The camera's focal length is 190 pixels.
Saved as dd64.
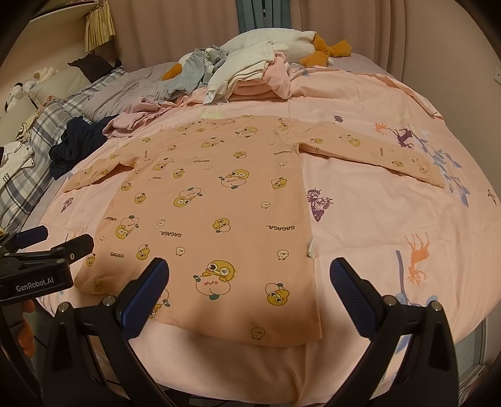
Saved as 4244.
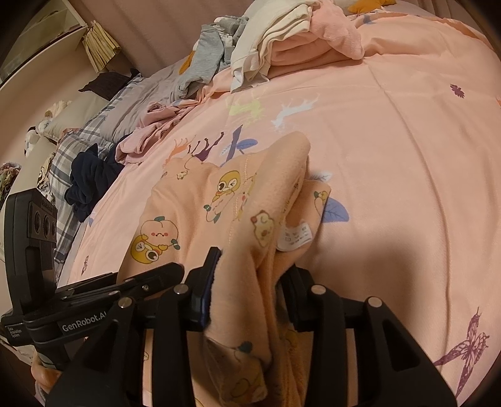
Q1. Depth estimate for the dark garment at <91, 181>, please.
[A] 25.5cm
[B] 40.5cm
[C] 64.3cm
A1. [B]

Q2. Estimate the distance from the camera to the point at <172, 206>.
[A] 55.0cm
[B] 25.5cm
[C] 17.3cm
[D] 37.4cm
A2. [C]

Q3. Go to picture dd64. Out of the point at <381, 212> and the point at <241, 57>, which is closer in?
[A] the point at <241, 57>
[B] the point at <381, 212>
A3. [B]

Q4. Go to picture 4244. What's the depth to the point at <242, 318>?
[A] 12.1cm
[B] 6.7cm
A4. [B]

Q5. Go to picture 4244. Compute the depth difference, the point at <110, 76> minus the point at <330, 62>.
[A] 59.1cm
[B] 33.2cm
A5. [A]

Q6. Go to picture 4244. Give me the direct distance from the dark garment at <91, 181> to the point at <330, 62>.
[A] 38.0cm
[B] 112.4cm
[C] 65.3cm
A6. [C]

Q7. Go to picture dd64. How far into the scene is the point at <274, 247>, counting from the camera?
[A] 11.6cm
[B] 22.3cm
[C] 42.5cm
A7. [B]

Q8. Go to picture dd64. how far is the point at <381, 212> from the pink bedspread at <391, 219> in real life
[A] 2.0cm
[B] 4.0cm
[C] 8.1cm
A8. [A]

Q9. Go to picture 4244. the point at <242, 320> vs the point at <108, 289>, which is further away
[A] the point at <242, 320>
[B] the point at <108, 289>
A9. [B]

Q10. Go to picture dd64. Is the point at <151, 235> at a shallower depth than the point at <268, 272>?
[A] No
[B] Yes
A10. [A]

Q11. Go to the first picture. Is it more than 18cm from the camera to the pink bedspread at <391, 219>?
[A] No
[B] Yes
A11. [B]

